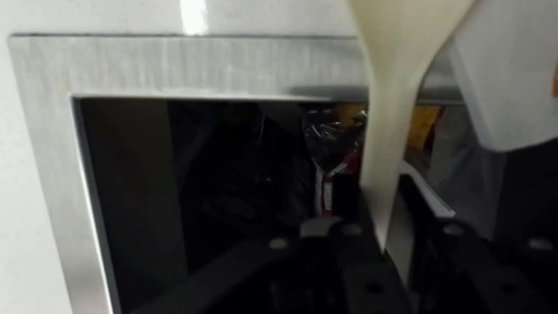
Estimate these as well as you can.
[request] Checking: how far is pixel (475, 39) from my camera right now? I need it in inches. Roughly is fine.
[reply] 5 in.
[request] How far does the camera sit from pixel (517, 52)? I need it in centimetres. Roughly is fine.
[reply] 13 cm.
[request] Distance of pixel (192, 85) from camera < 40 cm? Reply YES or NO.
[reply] YES.
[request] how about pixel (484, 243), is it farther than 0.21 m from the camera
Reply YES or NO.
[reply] NO.
